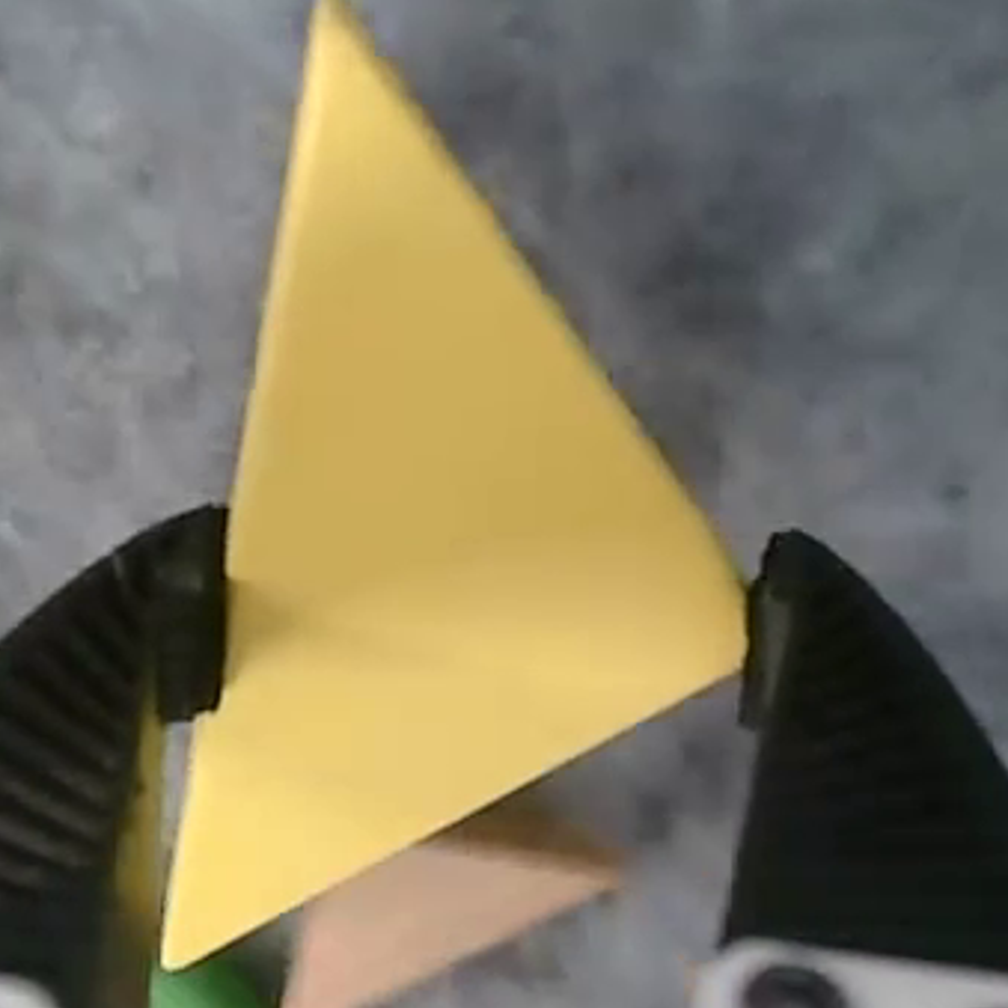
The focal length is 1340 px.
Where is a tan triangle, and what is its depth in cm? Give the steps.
Location: (506, 869)
Edge pixels: (290, 977), (578, 835)
Apparent size = sqrt((578 - 290)**2 + (977 - 835)**2) = 321 px
Actual size ~ 3.6 cm
Distance = focal length * actual size / apparent size = 1340 * 3.6 / 321 = 15.0 cm
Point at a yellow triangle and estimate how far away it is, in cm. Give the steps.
Location: (480, 581)
Edge pixels: (235, 479), (723, 557)
Apparent size = sqrt((723 - 235)**2 + (557 - 479)**2) = 494 px
Actual size ~ 4.2 cm
Distance = focal length * actual size / apparent size = 1340 * 4.2 / 494 = 11.4 cm
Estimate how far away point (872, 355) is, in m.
0.128
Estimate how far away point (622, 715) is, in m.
0.120
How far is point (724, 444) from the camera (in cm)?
13.2
